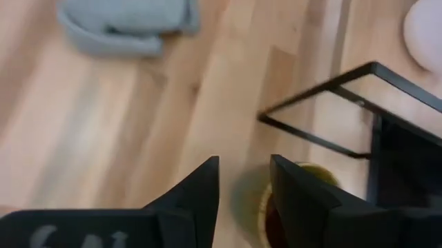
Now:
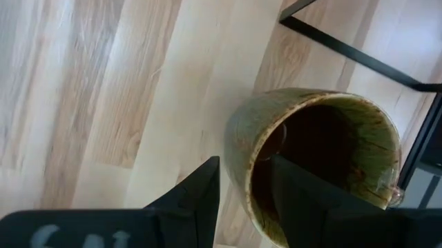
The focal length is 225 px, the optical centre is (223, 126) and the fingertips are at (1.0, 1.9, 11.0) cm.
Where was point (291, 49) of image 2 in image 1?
[267, 136]
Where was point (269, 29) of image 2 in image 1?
[251, 125]
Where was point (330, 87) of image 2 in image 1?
[297, 160]
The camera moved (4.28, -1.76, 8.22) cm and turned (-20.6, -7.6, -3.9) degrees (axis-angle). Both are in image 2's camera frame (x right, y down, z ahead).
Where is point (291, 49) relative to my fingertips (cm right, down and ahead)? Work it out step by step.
In image 1: (267, 136)
Lens distortion: small
Corrected for the turn = (267, 136) rotated by (20.6, 7.6, 3.9) degrees = (304, 56)
Shift in x = 304 - 291 = 13 px
Pixels from centre = 304 - 223 = 81 px
Depth = (focal length · move right - pixels from centre · move ahead) / shift = (225 · 4.28 - 81 · 8.22) / 13 = (963 - 665.82) / 13 = 297.18 / 13 = 22.9 cm
Right of the camera = (x - centre x) · depth / focal length = (291 - 223) · 22.9 / 225 = 6.9 cm
Down from the camera = (y - centre y) · depth / focal length = (49 - 126) · 22.9 / 225 = -7.8 cm
From the fingertips = (right, down, depth) - fingertips = (6.9, -7.8, 22.9) - (1.0, 1.9, 11.0) = (5.9, -9.7, 11.9) cm
Would closing now pinch that exact spot? no
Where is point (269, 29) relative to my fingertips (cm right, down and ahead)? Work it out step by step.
In image 1: (251, 125)
Lens distortion: small
Corrected for the turn = (251, 125) rotated by (20.6, 7.6, 3.9) degrees = (288, 42)
Shift in x = 288 - 269 = 19 px
Pixels from centre = 288 - 223 = 65 px
Depth = (focal length · move right - pixels from centre · move ahead) / shift = (225 · 4.28 - 65 · 8.22) / 19 = (963 - 534.3) / 19 = 428.7 / 19 = 22.6 cm
Right of the camera = (x - centre x) · depth / focal length = (269 - 223) · 22.6 / 225 = 4.6 cm
Down from the camera = (y - centre y) · depth / focal length = (29 - 126) · 22.6 / 225 = -9.7 cm
From the fingertips = (right, down, depth) - fingertips = (4.6, -9.7, 22.6) - (1.0, 1.9, 11.0) = (3.6, -11.6, 11.6) cm
Would closing now pinch that exact spot? no
